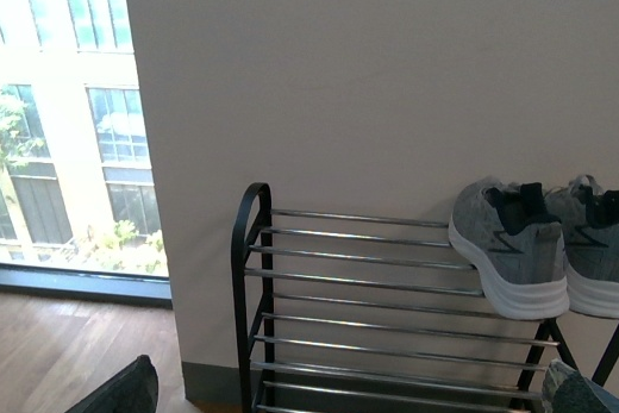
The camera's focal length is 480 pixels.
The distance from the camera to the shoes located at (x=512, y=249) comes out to 487 mm.
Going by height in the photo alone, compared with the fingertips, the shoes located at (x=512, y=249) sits higher.
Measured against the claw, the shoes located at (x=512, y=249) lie right.
